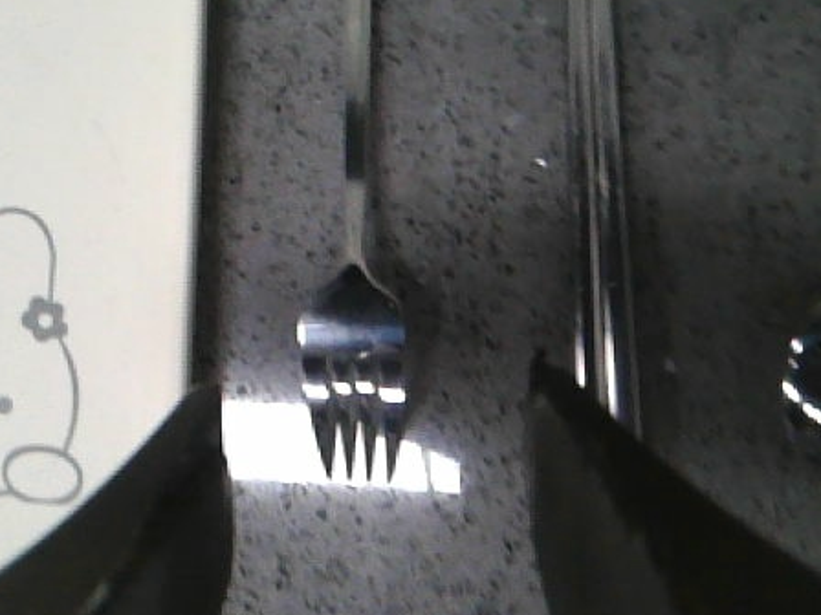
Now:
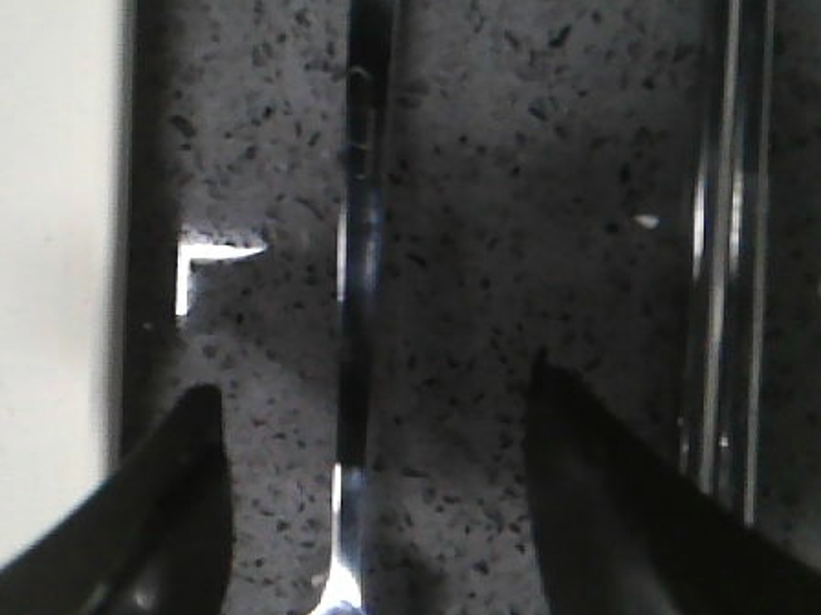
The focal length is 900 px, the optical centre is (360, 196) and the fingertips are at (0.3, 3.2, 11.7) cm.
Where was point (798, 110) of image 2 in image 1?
out of view
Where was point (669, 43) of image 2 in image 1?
out of view
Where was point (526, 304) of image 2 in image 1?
[467, 83]
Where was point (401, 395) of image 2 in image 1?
[387, 152]
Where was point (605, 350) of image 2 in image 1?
[520, 110]
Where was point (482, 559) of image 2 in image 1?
[449, 267]
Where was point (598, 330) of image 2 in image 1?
[514, 96]
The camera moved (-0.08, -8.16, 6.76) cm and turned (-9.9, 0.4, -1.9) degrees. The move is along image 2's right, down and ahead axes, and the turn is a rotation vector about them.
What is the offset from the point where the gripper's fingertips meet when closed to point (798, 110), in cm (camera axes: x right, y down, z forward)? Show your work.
Match in image 1: out of view, so can't triangulate
Depth ≈ 13.5 cm
Right of the camera = (x - centre x) × depth / focal length = (798 - 360) × 13.5 / 900 = 6.6 cm
Down from the camera = (y - centre y) × depth / focal length = (110 - 196) × 13.5 / 900 = -1.3 cm
Offset = (right, down, depth) - fingertips = (6.6, -1.3, 13.5) - (0.3, 3.2, 11.7) = (6.3, -4.5, 1.8) cm
Would the fingertips close on that exact spot? no
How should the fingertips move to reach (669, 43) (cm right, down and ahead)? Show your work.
Match in image 1: out of view, so can't triangulate
Depth ≈ 13.6 cm
Right of the camera = (x - centre x) × depth / focal length = (669 - 360) × 13.6 / 900 = 4.7 cm
Down from the camera = (y - centre y) × depth / focal length = (43 - 196) × 13.6 / 900 = -2.3 cm
Offset = (right, down, depth) - fingertips = (4.7, -2.3, 13.6) - (0.3, 3.2, 11.7) = (4.4, -5.5, 1.9) cm
Would the fingertips close on that exact spot? no
